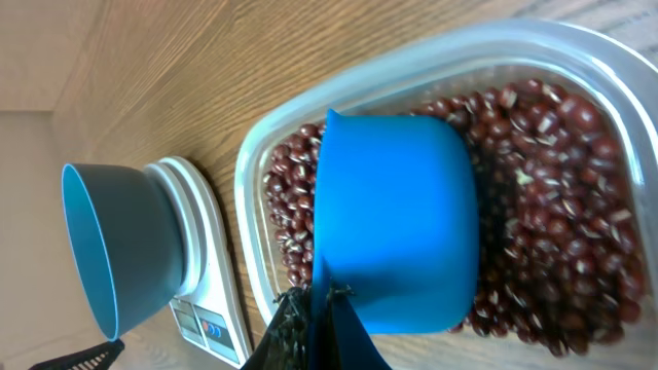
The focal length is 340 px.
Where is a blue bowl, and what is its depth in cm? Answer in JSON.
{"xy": [124, 234], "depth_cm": 25.8}
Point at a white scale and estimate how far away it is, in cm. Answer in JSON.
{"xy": [204, 304], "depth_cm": 34.2}
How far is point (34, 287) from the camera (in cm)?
88.4
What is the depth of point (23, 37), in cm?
53.1
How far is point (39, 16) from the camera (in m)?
0.489
